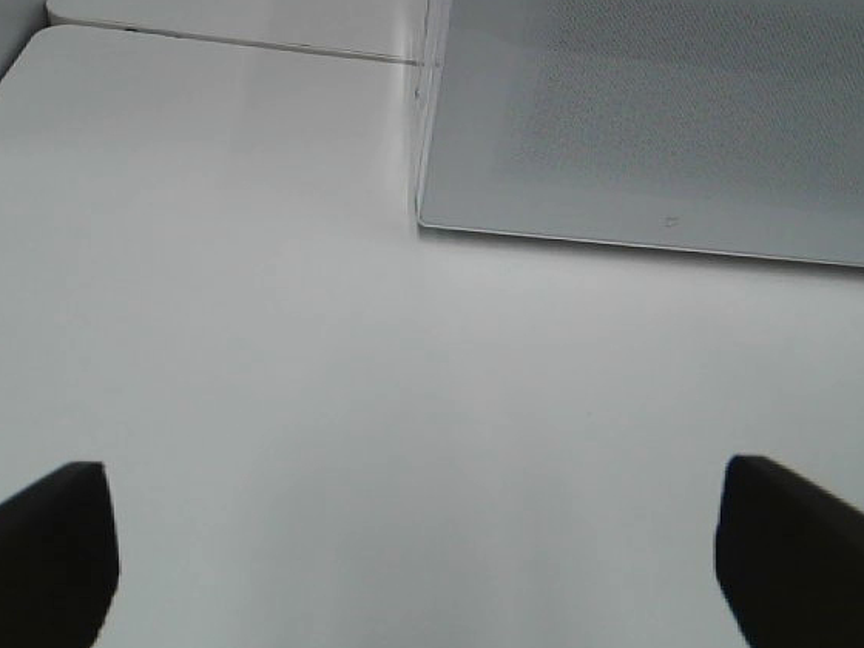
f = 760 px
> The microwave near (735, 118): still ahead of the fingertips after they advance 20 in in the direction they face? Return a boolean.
false
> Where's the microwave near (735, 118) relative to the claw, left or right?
right
